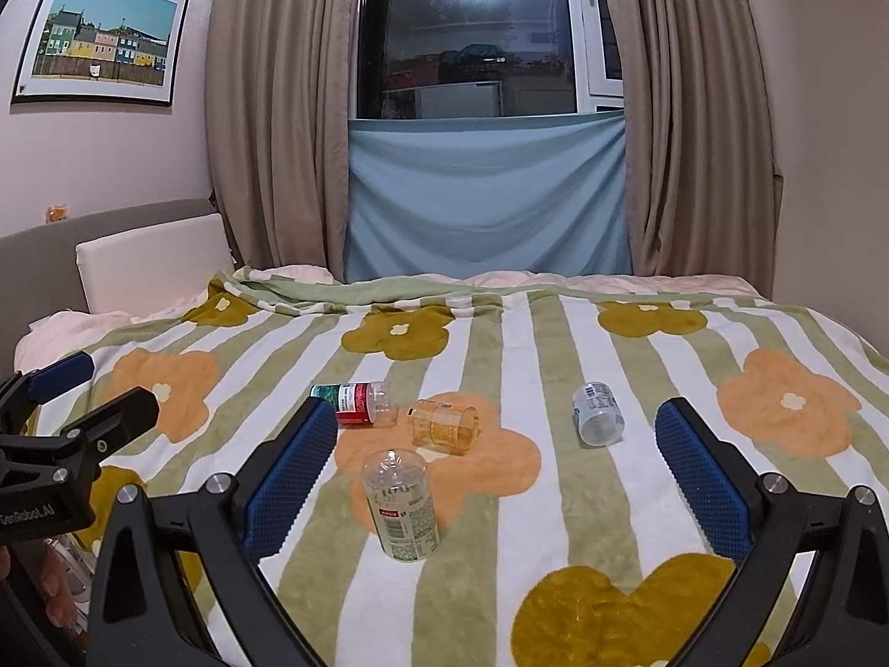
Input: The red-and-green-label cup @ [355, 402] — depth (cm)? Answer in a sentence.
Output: The distance between the lens and the red-and-green-label cup @ [355, 402] is 51.0 cm.
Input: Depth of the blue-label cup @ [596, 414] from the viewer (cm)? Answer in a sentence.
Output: The z-distance from the camera to the blue-label cup @ [596, 414] is 45.9 cm.
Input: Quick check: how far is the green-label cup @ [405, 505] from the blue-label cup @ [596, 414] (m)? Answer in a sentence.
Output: The estimated distance from the blue-label cup @ [596, 414] to the green-label cup @ [405, 505] is 0.274 m.
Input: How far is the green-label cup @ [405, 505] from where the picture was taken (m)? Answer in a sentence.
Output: From the lens, the green-label cup @ [405, 505] is about 0.282 m away.
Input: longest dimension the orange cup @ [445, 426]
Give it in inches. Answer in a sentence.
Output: Taking its longest dimension, the orange cup @ [445, 426] measures about 3.6 in.
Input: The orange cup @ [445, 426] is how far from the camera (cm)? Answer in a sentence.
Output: The orange cup @ [445, 426] sits 46.7 cm from the camera.
